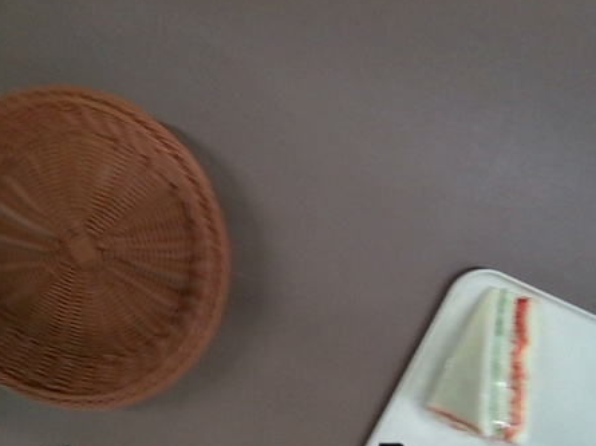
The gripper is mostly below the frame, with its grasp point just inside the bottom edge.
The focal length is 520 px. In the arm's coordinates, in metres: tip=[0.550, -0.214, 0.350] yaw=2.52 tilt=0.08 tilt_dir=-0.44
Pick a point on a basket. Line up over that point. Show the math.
Basket: at (71, 245)
Where the gripper would land: (302, 267)
Error right in the picture ~ -0.225 m
Error up in the picture ~ 0.025 m
Picture right, in the arm's axes = (cos(yaw), sin(yaw)) = (cos(2.52), sin(2.52)) = (-0.813, 0.582)
Picture up, in the arm's axes = (-sin(yaw), cos(yaw)) = (-0.582, -0.813)
Move = error right * picture right + error up * picture up = -0.225 * (-0.813, 0.582) + 0.025 * (-0.582, -0.813) = (0.168, -0.151) m
New position = tip + move = (0.550, -0.214) + (0.168, -0.151) = (0.718, -0.365) m
Length of the move = sqrt(0.168**2 + (-0.151)**2) = 0.226 m
Lined up to begin with (within 0.02 m)? 0.226 >= 0.02, so no
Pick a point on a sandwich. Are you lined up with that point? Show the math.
Sandwich: at (486, 366)
Where the gripper would land: (302, 267)
Error right in the picture ~ 0.180 m
Error up in the picture ~ -0.097 m
Picture right, in the arm's axes = (cos(yaw), sin(yaw)) = (cos(2.52), sin(2.52)) = (-0.813, 0.582)
Picture up, in the arm's axes = (-sin(yaw), cos(yaw)) = (-0.582, -0.813)
Move = error right * picture right + error up * picture up = 0.180 * (-0.813, 0.582) + (-0.097) * (-0.582, -0.813) = (-0.090, 0.184) m
New position = tip + move = (0.550, -0.214) + (-0.090, 0.184) = (0.460, -0.030) m
Length of the move = sqrt((-0.090)**2 + 0.184**2) = 0.205 m
Lined up (within 0.02 m)? 0.205 >= 0.02, so no
